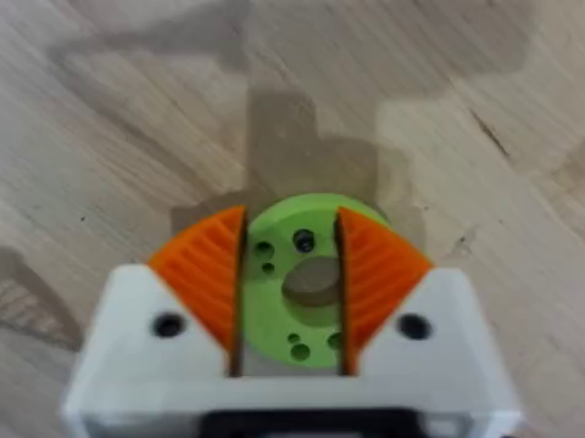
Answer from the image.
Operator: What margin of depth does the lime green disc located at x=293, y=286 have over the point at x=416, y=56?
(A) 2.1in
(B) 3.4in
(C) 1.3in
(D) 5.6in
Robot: C
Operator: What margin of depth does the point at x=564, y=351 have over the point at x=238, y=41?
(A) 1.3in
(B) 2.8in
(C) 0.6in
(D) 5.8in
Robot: B
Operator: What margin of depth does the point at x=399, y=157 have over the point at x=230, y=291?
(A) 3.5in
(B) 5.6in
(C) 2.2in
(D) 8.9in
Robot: C
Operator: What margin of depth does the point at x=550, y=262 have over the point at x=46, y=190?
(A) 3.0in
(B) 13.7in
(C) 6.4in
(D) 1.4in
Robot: D
